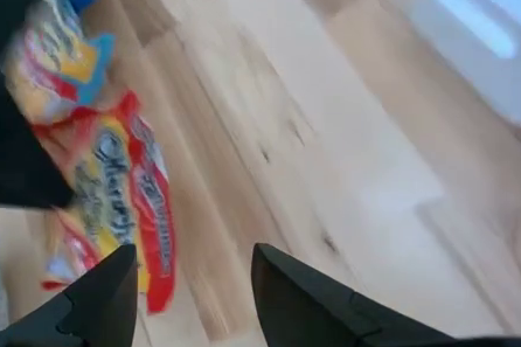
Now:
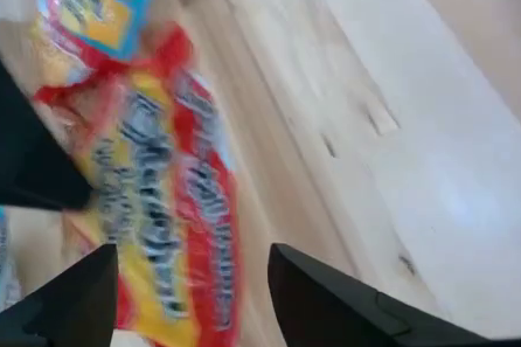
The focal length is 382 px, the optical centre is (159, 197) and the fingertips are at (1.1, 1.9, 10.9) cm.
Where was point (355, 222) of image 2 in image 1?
[288, 214]
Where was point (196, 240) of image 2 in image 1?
[146, 221]
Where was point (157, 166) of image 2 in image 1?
[118, 176]
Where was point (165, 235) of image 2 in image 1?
[126, 220]
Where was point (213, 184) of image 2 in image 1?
[155, 186]
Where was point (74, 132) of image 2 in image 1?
[57, 154]
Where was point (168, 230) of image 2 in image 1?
[128, 217]
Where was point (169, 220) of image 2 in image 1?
[128, 210]
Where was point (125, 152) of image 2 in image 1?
[96, 168]
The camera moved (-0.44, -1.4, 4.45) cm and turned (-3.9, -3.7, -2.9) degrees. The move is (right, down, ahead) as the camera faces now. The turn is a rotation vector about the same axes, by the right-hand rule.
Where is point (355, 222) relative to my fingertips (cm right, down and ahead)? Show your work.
Match in image 1: (288, 214)
Lens distortion: small
Without the rotation = (288, 214) rotated by (3.9, 3.7, 2.9) degrees = (316, 195)
Shift in x = 316 - 355 = -39 px
Pixels from centre = 316 - 159 = 157 px
Depth = (focal length * move right - pixels from centre * move ahead) / shift = (382 * (-0.44) - 157 * 4.45) / (-39) = (-168.08 - 698.65) / (-39) = -866.73 / (-39) = 22.2 cm
Right of the camera = (x - centre x) * depth / focal length = (355 - 159) * 22.2 / 382 = 11.4 cm
Down from the camera = (y - centre y) * depth / focal length = (222 - 197) * 22.2 / 382 = 1.5 cm
From the fingertips = (right, down, depth) - fingertips = (11.4, 1.5, 22.2) - (1.1, 1.9, 10.9) = (10.3, -0.4, 11.3) cm
If I closed now, would that point be between the fingertips? no
